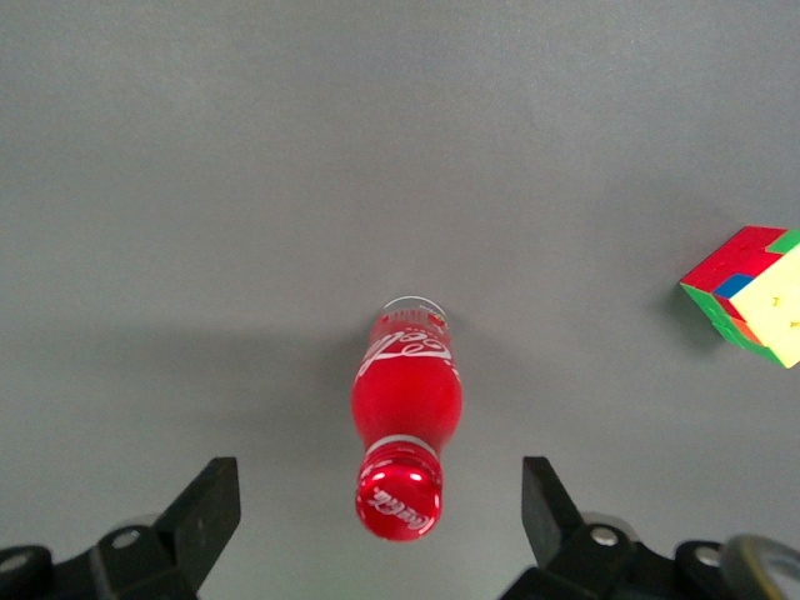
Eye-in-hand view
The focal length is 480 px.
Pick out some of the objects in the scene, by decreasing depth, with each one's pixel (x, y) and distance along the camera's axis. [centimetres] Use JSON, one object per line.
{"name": "rubik's cube", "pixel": [748, 288], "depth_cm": 26.4}
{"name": "red coca-cola bottle", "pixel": [406, 404], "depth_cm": 19.0}

